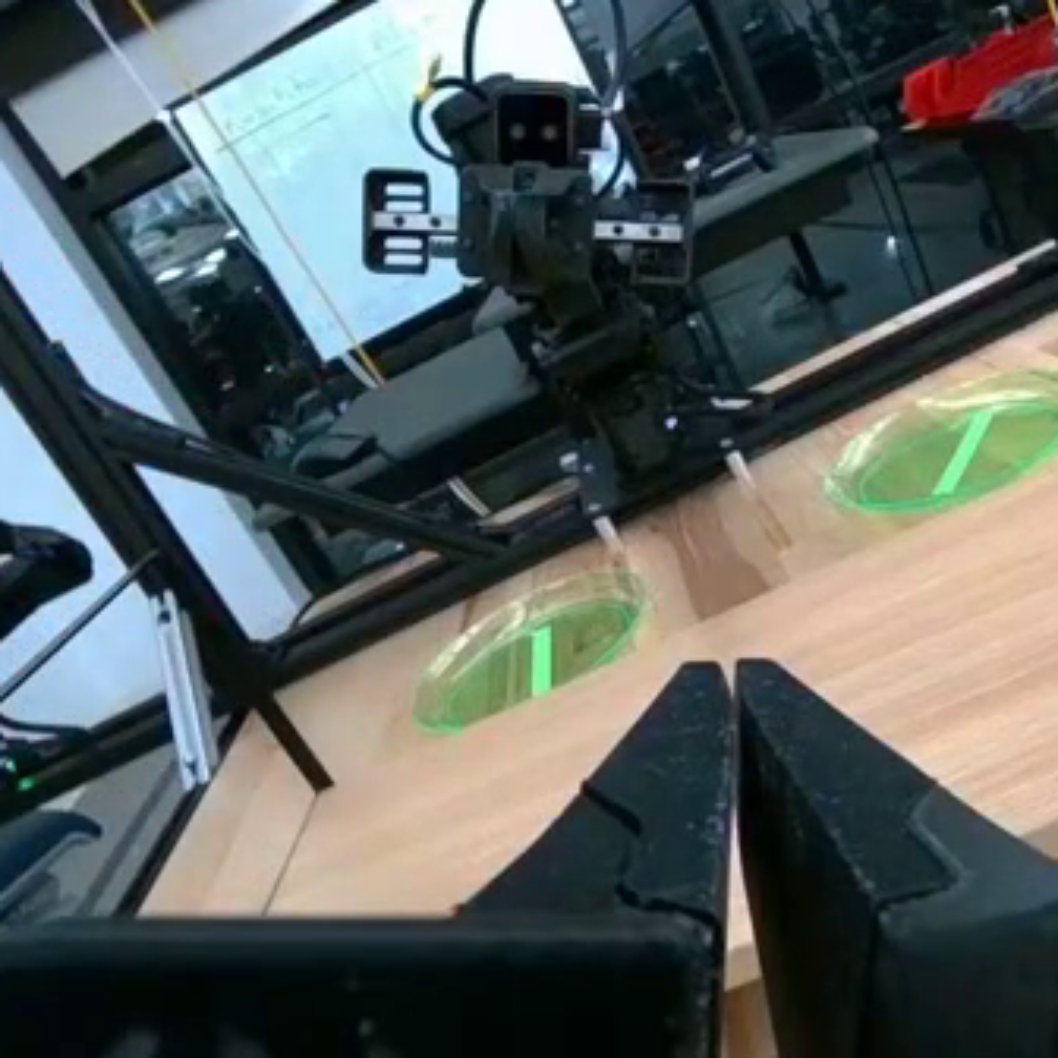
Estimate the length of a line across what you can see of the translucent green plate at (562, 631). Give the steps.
Physical size ≈ 15.5 cm
Opposite edges: (420, 697), (643, 593)
Size in pixels = √((643 − 420)² + (697 − 593)²) = 246 px
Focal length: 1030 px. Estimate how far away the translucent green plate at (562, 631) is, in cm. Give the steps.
Depth = focal length × physical size / size in pixels = 1030 × 15.5 / 246 = 64.9 cm
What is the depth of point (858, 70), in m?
3.384
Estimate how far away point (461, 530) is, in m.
0.773
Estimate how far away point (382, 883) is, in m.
0.386
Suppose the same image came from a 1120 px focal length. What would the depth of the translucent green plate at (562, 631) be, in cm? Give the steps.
Depth = focal length × physical size / size in pixels = 1120 × 15.5 / 246 = 70.6 cm
